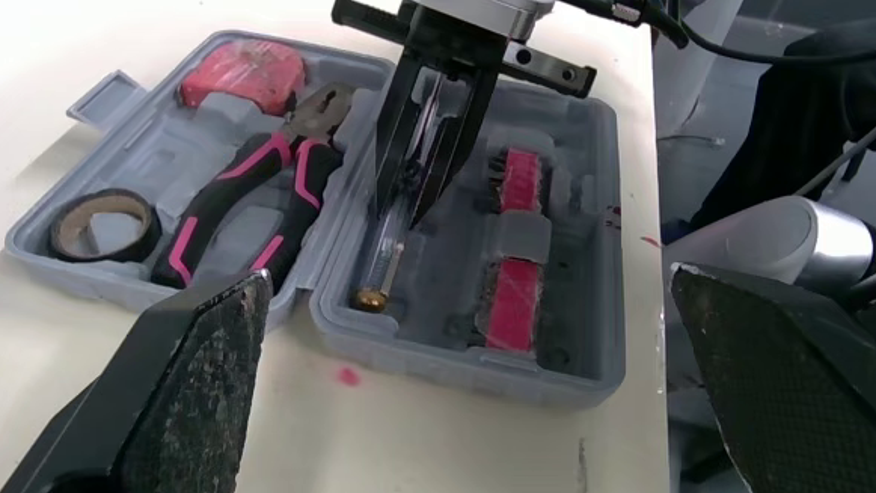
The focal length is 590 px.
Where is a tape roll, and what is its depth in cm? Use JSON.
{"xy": [73, 222], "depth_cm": 23.3}
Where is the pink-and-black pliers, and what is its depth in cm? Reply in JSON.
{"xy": [303, 142], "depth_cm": 27.9}
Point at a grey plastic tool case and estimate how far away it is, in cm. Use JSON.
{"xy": [160, 150], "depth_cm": 27.6}
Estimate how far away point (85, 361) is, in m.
0.203
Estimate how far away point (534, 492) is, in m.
0.194
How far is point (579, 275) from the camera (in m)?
0.252
